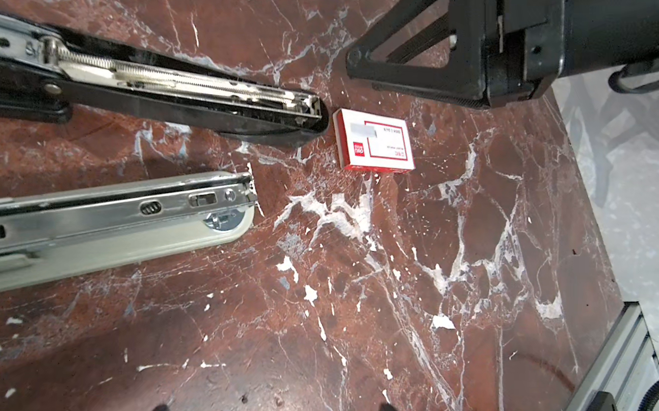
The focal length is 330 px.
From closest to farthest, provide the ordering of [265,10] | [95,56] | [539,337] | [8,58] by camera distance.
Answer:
[8,58], [95,56], [265,10], [539,337]

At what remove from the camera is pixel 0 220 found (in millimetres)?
99

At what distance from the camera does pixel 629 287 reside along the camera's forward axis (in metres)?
0.58

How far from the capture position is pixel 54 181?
0.13 metres

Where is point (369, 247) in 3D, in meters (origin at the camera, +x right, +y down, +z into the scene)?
(0.026, 0.029, 0.248)

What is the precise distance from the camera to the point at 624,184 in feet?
1.86

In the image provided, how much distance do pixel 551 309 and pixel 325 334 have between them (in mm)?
316

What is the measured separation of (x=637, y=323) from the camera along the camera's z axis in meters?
0.56

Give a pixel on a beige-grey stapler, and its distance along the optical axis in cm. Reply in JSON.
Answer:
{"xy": [60, 233], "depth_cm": 10.9}

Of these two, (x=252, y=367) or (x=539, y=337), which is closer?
(x=252, y=367)

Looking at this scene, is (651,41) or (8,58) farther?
(651,41)

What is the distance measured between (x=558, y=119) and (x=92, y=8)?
58.4 centimetres

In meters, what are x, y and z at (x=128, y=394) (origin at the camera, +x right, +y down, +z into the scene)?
(-0.091, 0.080, 0.130)

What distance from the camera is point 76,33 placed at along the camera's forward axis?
13.0 cm

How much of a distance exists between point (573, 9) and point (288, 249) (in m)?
0.17

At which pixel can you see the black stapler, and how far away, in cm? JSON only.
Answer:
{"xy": [162, 90], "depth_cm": 15.3}

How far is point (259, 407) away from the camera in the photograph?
0.549ft

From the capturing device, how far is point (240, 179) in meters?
0.16
